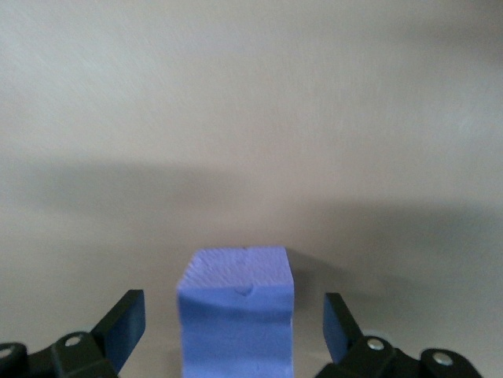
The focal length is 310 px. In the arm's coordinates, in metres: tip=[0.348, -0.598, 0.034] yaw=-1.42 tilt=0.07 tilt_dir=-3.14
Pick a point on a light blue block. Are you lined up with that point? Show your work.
Light blue block: at (234, 290)
Going straight down, the gripper lands at: (234, 307)
Offset right in the image ≈ 0.001 m
Offset up in the image ≈ 0.021 m
Image right, in the arm's axes = (cos(yaw), sin(yaw)) = (cos(-1.42), sin(-1.42)) = (0.150, -0.989)
Image up, in the arm's axes = (-sin(yaw), cos(yaw)) = (0.989, 0.150)
Move = offset right × image right + offset up × image up = 0.001 × (0.150, -0.989) + 0.021 × (0.989, 0.150) = (0.021, 0.002) m
Goal = tip + move = (0.348, -0.598) + (0.021, 0.002) = (0.369, -0.596) m
Distance to move = √(0.021² + 0.002²) = 0.021 m
Lined up (within 0.02 m)? 0.021 ≥ 0.02, so no
